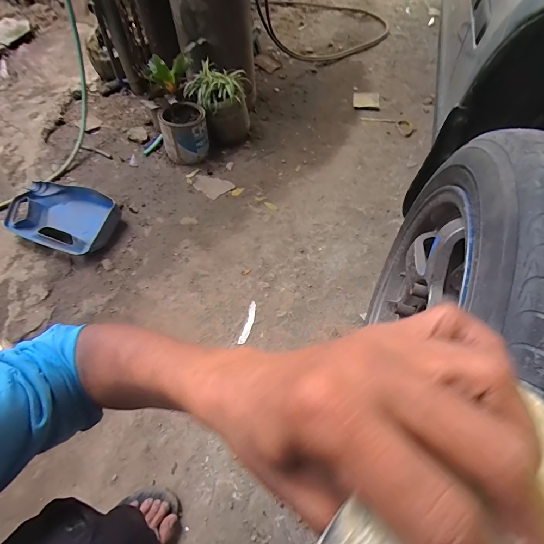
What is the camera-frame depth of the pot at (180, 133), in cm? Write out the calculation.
Edges: (183, 102), (183, 165)
Physical span parallel to the image plane ≈ 22.1 cm
Apparent span = 165 - 102 = 63 px
Focal length ≈ 310 px
Depth = focal length · physical span / apparent span = 310 · 22.1 / 63 = 108.7 cm
